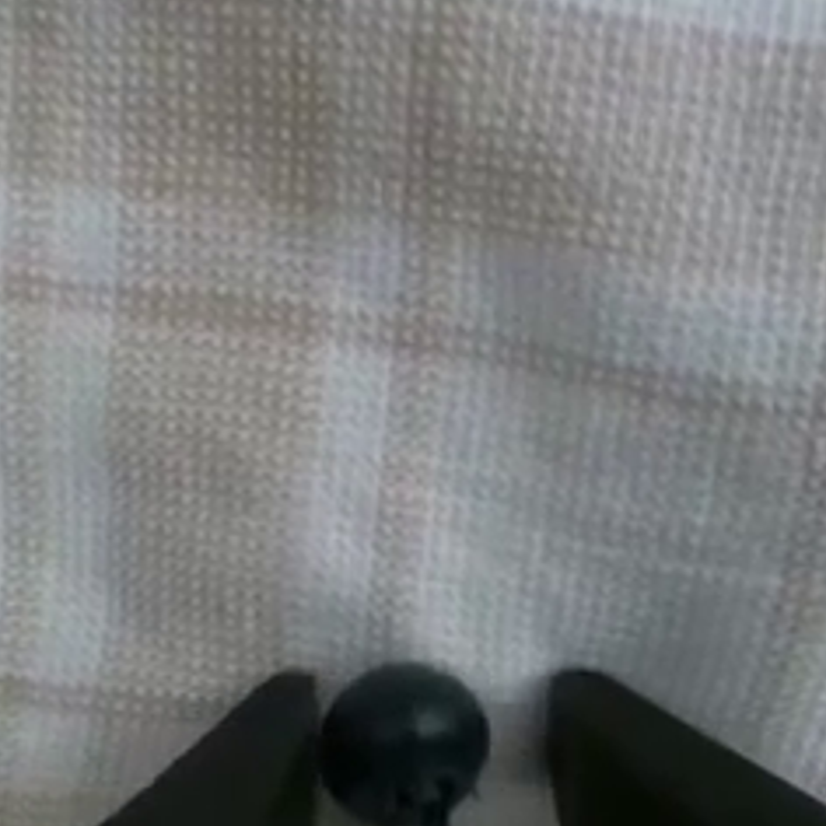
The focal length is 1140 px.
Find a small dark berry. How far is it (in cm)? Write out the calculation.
Pixel: (404, 750)
Edge pixels: (361, 823), (443, 672)
Span in pixels = sqrt((443 - 361)^2 + (823 - 672)^2) = 172 px
Physical span: about 1.5 cm
Distance = focal length * physical span / span in pixels = 1140 * 1.5 / 172 = 9.9 cm
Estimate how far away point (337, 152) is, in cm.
10.1
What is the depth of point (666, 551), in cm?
10.2
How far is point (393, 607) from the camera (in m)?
0.11
